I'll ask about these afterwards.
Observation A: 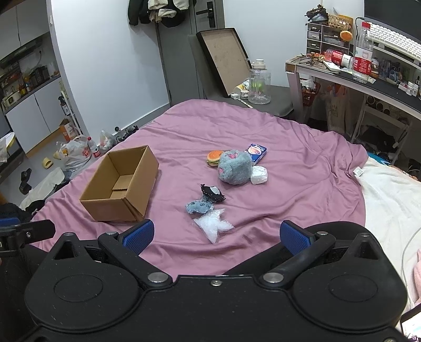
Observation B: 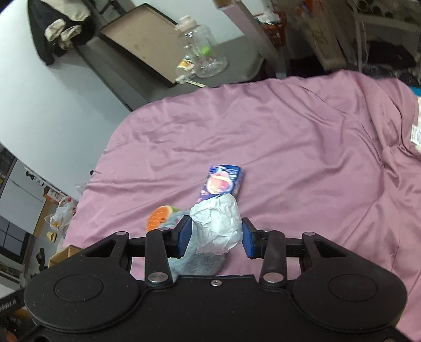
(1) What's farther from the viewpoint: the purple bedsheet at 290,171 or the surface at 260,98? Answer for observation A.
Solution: The surface at 260,98.
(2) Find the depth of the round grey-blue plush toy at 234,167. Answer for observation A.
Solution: 43.6 cm.
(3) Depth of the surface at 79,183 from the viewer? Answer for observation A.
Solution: 54.4 cm.
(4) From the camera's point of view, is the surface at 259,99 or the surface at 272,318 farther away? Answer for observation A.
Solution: The surface at 259,99.
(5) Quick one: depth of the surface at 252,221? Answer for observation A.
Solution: 38.8 cm.
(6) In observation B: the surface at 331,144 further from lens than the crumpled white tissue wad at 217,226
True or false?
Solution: True.
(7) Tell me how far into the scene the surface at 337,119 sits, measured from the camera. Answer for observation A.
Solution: 79.2 cm.
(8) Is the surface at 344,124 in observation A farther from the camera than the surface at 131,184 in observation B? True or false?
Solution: True.
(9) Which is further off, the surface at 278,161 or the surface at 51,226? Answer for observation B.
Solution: The surface at 51,226.
